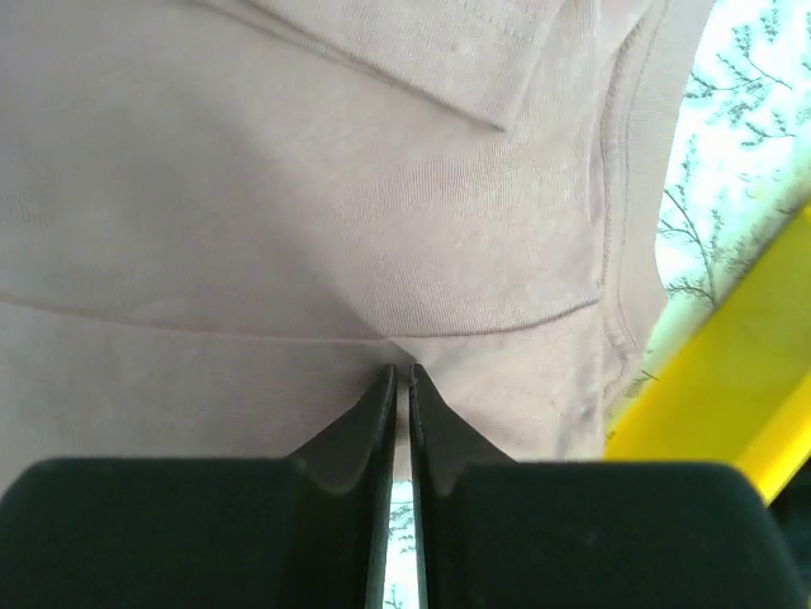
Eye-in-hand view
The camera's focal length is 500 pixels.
fingertip approach offset of the yellow bin at [730, 400]: 14 mm
gripper lateral delta to the yellow bin at [730, 400]: 125 mm right
